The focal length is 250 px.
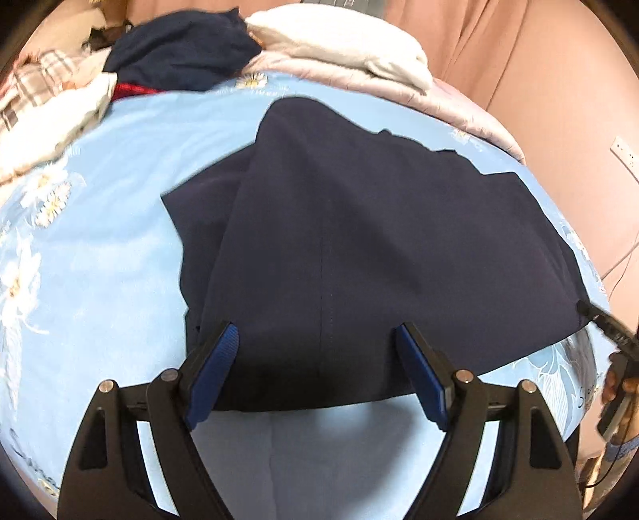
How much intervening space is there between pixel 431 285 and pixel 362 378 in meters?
0.077

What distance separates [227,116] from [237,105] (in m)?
0.050

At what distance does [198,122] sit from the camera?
0.292 m

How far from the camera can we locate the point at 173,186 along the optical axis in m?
0.210

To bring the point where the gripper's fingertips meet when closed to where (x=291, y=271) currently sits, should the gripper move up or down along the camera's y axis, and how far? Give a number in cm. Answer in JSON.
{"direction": "up", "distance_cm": 3.1}

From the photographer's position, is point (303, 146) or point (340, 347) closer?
point (340, 347)

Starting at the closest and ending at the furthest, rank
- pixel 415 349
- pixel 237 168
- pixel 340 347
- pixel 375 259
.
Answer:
pixel 415 349 < pixel 340 347 < pixel 375 259 < pixel 237 168

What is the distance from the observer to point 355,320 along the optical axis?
13.1cm

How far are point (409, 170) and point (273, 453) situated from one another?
26.5 cm

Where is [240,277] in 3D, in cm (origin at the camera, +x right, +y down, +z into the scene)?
(-4.4, 0.7, 13.3)

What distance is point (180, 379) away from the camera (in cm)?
6.8

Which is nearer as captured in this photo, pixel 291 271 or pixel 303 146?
pixel 291 271

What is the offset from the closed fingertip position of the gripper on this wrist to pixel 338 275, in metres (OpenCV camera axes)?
(0.011, -0.028, 0.013)

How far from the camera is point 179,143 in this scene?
0.253 metres

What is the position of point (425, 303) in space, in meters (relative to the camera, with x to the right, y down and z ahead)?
(0.067, 0.025, 0.146)

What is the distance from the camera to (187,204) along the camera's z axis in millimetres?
170

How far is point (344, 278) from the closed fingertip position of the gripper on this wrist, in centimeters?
3.3

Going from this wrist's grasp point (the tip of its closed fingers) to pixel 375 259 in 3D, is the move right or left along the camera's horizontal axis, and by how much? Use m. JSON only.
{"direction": "right", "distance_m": 0.035}

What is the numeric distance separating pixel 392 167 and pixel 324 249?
13.0cm

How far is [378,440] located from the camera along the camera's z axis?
0.426 ft

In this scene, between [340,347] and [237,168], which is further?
[237,168]

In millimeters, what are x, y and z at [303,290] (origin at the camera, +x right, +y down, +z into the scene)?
(-9, 14, 135)

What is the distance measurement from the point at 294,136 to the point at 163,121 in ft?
0.845

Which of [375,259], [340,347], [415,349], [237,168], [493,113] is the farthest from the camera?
[493,113]

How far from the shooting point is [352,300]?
0.137m

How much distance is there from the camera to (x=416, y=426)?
0.454 ft

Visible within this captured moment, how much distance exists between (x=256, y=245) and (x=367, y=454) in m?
0.153
